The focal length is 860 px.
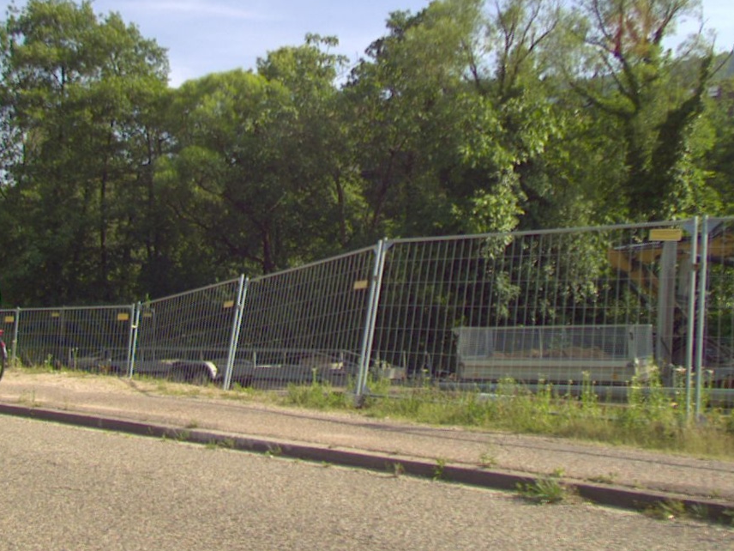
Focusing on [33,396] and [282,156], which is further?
[282,156]

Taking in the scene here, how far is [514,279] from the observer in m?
24.6

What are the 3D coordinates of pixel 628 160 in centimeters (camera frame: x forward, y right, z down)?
(2764, 777, -340)

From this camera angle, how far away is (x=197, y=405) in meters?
9.48

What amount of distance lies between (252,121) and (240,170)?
4.20 meters

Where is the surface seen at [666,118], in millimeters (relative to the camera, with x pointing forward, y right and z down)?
(25376, 8145, -4221)

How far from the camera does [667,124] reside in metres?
25.4

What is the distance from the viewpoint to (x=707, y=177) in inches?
1166

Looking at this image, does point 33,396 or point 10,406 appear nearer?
point 10,406

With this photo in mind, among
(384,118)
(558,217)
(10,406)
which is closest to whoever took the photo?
(10,406)

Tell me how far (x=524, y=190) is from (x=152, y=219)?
14257mm

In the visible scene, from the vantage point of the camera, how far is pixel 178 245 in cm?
3276

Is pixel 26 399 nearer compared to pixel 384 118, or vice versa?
pixel 26 399

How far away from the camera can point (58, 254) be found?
27.3 meters

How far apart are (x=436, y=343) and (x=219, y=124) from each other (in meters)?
9.65

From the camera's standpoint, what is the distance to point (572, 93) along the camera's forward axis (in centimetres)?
2855

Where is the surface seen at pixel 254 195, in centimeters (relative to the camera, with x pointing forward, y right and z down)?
(2983, -399, -273)

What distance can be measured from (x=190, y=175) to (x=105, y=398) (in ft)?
55.8

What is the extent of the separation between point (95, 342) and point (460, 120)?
15754 mm

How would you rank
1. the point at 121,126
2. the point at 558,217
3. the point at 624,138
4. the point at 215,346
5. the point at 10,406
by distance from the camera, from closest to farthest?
the point at 10,406 < the point at 558,217 < the point at 215,346 < the point at 624,138 < the point at 121,126

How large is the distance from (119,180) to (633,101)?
1850 cm

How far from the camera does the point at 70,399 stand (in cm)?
1000

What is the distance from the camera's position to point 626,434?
310 inches
